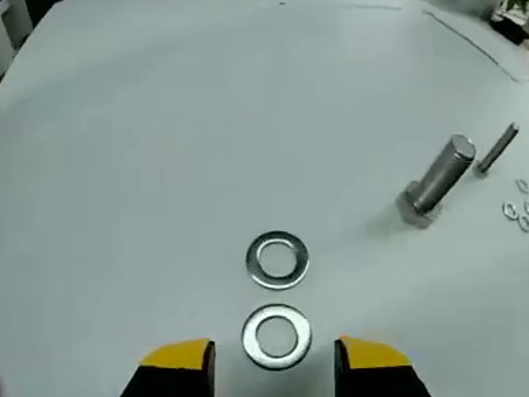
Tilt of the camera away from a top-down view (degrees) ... 33
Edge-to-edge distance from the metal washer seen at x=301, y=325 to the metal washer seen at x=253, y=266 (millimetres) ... 8
